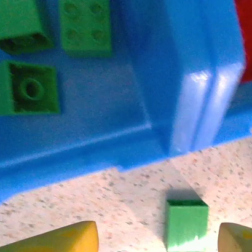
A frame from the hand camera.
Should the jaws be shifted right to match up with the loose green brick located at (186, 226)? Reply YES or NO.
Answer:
YES
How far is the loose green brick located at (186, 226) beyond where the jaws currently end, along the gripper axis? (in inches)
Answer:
roughly 2.7 inches
